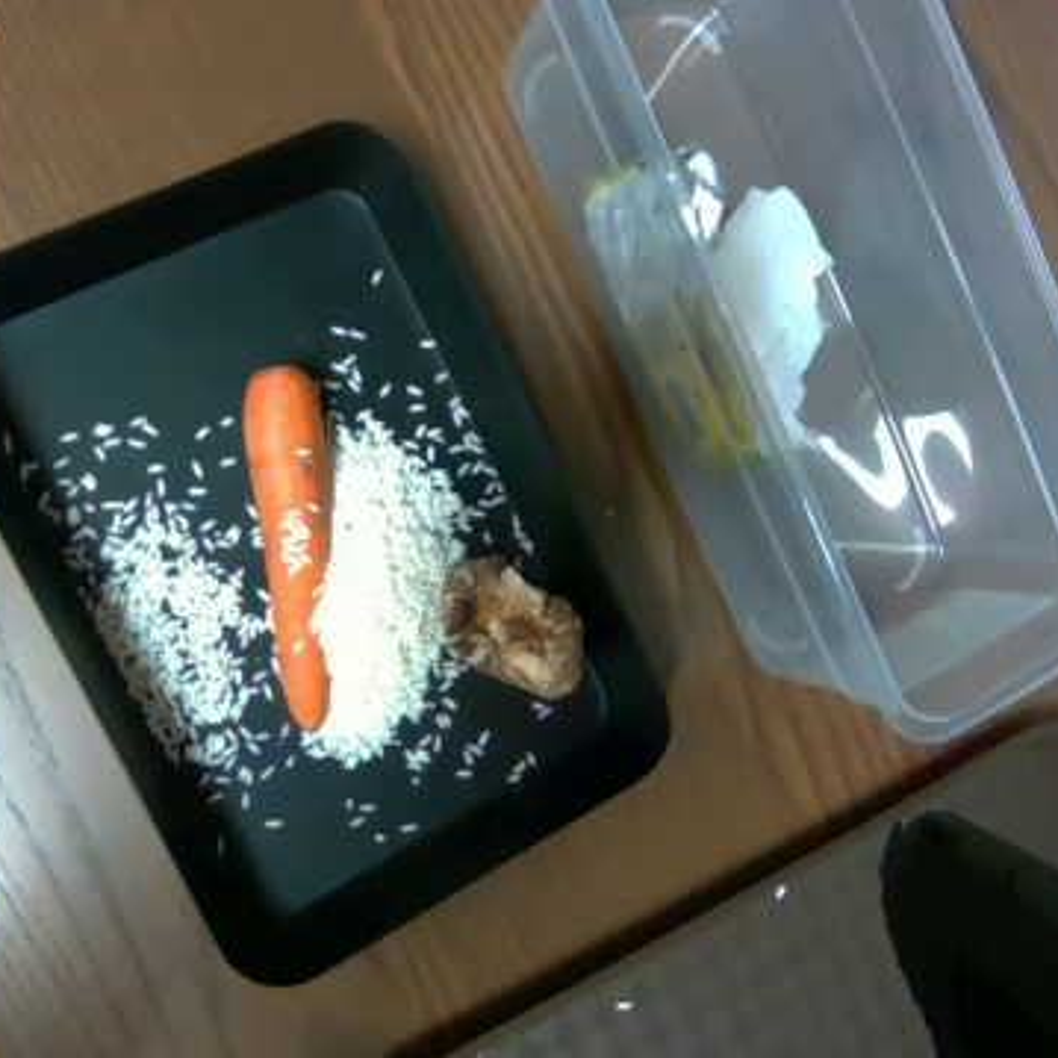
- is the black tray @ (113,325) over 300 mm wide
(yes/no)
- no
- What would the black tray @ (113,325) measure tip to tip? Reply in plain English.
- Taking its longest dimension, the black tray @ (113,325) measures about 285 mm.
- From the camera, how far is the black tray @ (113,325)? Reply in plain English.
- The scene depth at the black tray @ (113,325) is 363 mm.
